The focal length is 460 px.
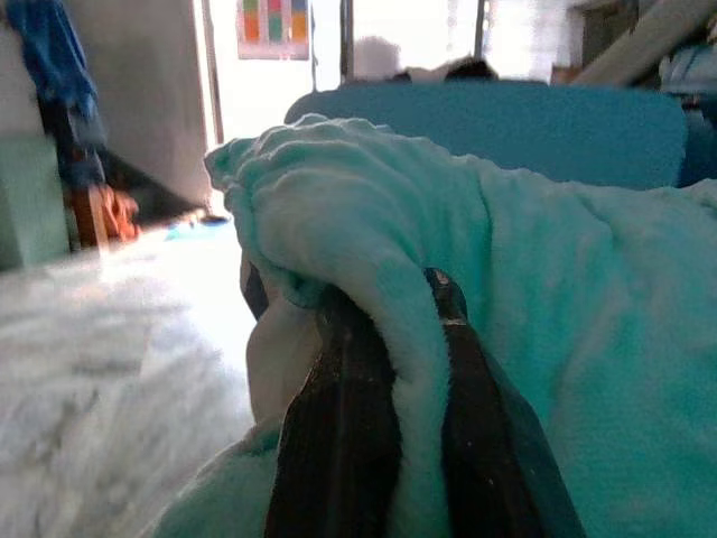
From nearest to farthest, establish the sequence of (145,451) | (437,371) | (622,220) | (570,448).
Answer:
1. (437,371)
2. (570,448)
3. (622,220)
4. (145,451)

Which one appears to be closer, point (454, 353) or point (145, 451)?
point (454, 353)

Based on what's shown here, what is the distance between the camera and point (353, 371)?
0.06 meters

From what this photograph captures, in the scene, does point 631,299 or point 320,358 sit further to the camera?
point 631,299

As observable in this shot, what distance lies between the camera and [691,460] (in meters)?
0.08

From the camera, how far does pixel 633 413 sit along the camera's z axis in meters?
0.09

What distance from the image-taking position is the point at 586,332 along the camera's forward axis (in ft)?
0.34

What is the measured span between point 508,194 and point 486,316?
42mm

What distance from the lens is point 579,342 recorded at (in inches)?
4.01

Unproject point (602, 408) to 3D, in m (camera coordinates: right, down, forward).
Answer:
(0.047, 0.027, 0.089)

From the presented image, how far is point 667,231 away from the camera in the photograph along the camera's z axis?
129 mm

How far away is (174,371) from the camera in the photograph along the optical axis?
1154 mm

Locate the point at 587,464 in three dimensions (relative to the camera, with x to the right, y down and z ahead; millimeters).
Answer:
(41, 35, 83)

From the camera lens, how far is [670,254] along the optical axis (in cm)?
11.7

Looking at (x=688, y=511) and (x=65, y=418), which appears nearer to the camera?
(x=688, y=511)

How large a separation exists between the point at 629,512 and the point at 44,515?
953 mm

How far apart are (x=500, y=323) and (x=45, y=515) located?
0.93 m

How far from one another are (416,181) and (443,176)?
12 mm

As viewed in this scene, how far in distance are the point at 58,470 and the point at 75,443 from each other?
68 millimetres

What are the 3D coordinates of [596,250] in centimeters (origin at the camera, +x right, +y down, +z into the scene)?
(6.2, -0.6, 12.0)

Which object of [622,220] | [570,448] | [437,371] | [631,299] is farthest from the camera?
[622,220]

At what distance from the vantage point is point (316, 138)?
12.6cm
